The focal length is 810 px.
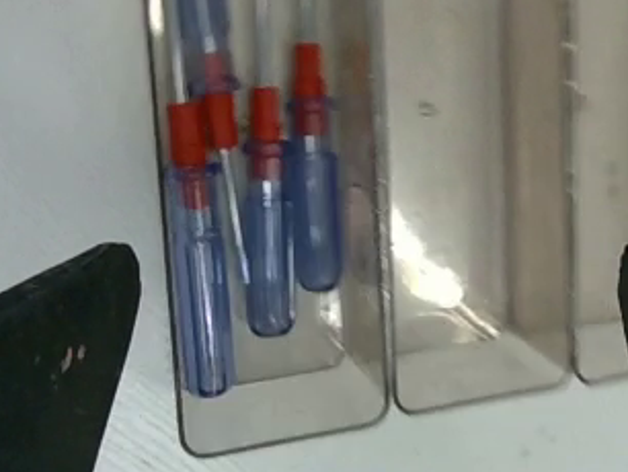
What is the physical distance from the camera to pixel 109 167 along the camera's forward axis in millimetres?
330

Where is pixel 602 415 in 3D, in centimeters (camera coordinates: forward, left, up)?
(40.2, -14.7, -9.2)

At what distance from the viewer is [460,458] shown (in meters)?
0.387

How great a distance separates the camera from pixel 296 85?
1.079 feet

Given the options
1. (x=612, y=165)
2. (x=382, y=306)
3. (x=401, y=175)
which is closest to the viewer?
(x=382, y=306)

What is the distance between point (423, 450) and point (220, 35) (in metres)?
0.210

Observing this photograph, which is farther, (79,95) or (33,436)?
(79,95)

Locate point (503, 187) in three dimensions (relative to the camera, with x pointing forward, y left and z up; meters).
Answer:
(0.368, -0.089, 0.022)

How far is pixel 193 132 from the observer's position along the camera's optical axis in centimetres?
31.5

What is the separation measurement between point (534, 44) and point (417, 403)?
0.540 ft

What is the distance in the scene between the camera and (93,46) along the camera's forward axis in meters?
0.320

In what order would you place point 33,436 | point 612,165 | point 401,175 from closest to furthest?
point 33,436 < point 401,175 < point 612,165

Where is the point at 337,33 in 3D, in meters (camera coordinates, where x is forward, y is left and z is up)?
(0.330, -0.010, 0.084)

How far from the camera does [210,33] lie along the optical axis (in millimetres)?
314

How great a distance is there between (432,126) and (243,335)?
123 mm

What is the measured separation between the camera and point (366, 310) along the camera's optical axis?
33.0cm

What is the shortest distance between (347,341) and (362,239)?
0.062m

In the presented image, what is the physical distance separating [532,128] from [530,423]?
0.489 feet

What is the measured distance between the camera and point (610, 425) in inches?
15.91

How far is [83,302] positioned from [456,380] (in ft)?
0.845

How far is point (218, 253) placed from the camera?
1.070ft

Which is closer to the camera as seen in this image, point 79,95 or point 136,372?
point 79,95

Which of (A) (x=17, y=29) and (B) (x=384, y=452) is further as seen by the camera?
(B) (x=384, y=452)
